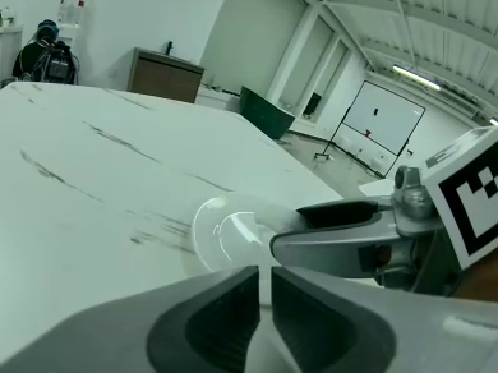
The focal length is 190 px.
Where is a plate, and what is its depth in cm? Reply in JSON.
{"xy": [235, 225], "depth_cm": 22.0}
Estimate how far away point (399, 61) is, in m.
3.431
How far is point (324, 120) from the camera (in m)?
4.802
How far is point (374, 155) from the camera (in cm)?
422.1
